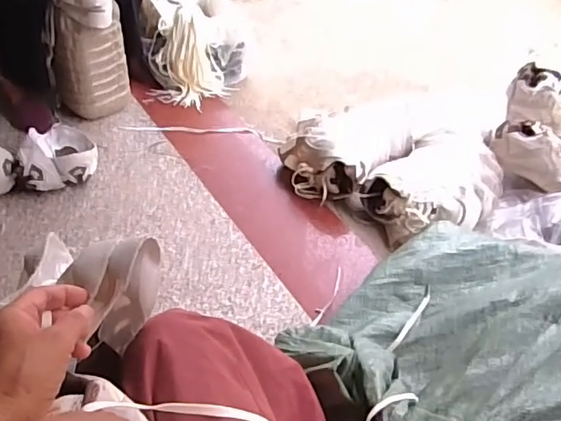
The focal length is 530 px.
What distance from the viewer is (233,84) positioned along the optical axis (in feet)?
5.315

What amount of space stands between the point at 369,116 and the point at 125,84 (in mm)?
663

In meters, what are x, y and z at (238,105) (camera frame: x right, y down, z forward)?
(-0.126, -0.300, 1.555)

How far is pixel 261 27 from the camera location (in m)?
1.905

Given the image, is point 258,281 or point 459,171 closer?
point 258,281

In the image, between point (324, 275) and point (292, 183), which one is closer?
point (324, 275)

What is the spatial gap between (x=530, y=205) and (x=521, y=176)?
0.079 meters

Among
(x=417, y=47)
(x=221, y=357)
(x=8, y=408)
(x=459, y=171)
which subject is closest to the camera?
(x=8, y=408)

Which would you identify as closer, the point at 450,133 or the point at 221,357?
the point at 221,357

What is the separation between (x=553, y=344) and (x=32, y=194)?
108.3cm

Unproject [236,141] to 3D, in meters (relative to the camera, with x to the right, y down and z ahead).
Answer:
(-0.120, -0.179, 1.412)

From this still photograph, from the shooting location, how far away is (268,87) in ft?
5.460

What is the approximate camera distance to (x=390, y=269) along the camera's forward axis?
1.061 meters

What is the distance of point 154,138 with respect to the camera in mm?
1392

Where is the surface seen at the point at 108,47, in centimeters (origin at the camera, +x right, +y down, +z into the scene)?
(-44.0, -41.3, 134.1)

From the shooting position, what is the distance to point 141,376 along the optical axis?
0.450 metres

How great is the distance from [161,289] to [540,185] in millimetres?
1003

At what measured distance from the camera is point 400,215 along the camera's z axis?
3.947 feet

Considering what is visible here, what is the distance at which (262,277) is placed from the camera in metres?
1.096

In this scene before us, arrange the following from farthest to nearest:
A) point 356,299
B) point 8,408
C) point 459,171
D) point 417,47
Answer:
point 417,47 → point 459,171 → point 356,299 → point 8,408

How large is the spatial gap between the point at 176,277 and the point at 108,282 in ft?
2.124

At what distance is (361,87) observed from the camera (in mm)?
1770

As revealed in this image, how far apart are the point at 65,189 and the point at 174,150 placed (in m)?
0.295
